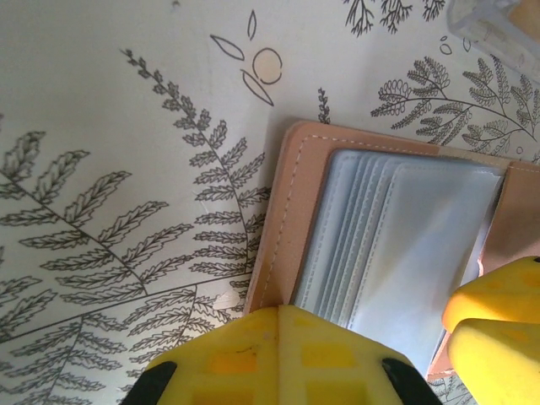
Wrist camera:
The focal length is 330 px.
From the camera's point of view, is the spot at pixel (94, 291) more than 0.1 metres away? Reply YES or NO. NO.
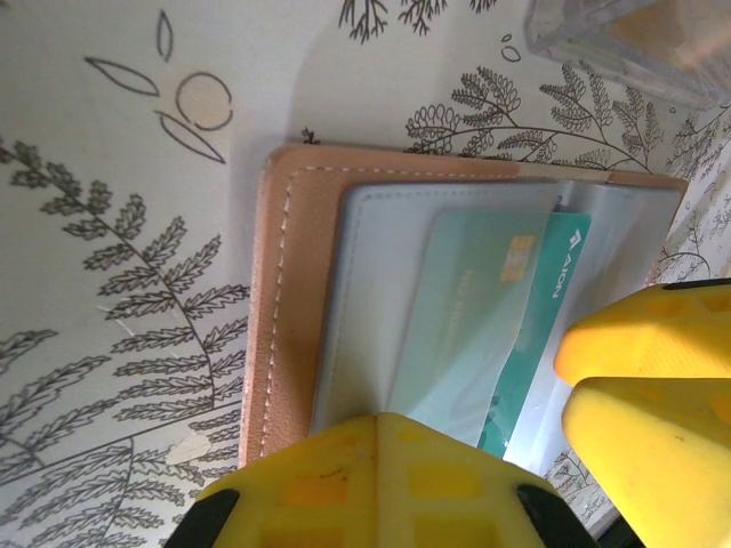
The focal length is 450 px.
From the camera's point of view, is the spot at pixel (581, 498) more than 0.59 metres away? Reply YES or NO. NO.
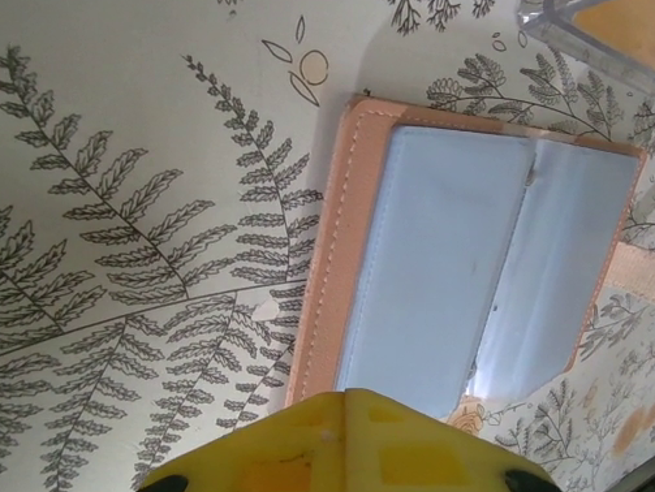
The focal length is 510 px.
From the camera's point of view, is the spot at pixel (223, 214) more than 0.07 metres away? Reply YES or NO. YES.
